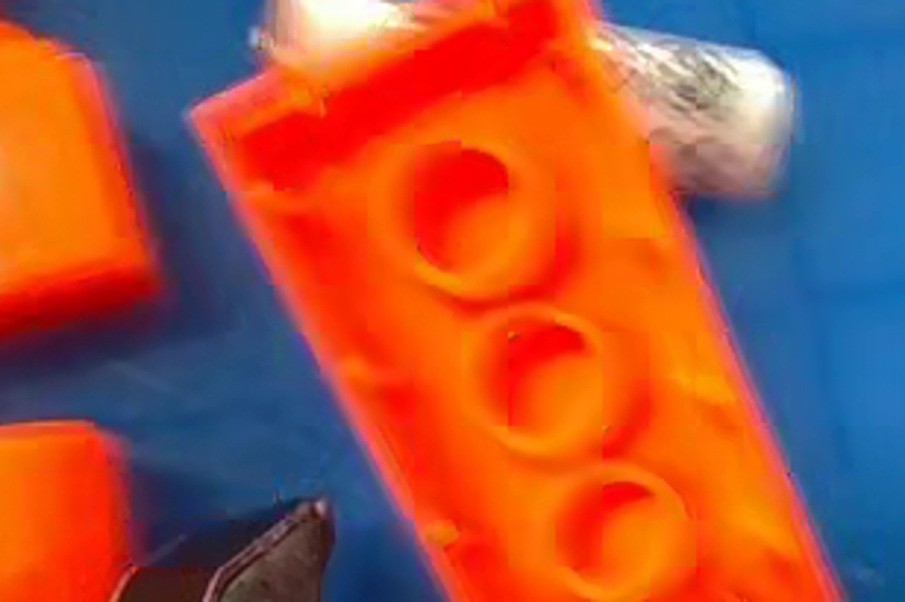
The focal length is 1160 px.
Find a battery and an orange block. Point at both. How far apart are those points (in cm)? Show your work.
Battery: at (715, 104), depth ≈ 12.0 cm
Orange block: at (465, 224), depth ≈ 10.5 cm
Offset in the image plane ≈ 3.0 cm
Depth offset = 12.0 − 10.5 = 1.5 cm
Total distance = √(offset in the image plane² + depth offset²) = √(3.0² + 1.5²) = 3.4 cm
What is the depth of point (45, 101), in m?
0.10
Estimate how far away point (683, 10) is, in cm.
13.1
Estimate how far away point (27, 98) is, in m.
0.10
